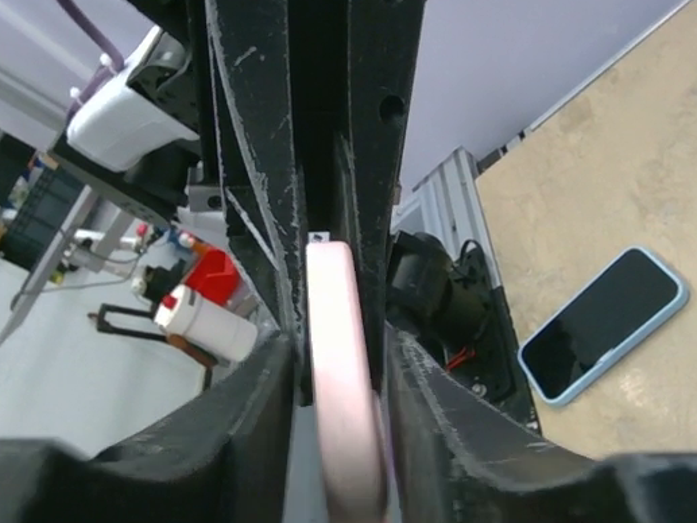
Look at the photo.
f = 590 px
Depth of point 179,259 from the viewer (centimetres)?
Its depth is about 181.0 cm.
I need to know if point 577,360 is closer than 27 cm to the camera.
No.
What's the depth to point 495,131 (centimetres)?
80.5 cm, roughly.
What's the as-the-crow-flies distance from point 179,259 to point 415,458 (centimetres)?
Just about 180.5 cm.
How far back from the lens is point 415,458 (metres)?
Looks like 0.086 m.
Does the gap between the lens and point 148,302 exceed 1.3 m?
Yes.
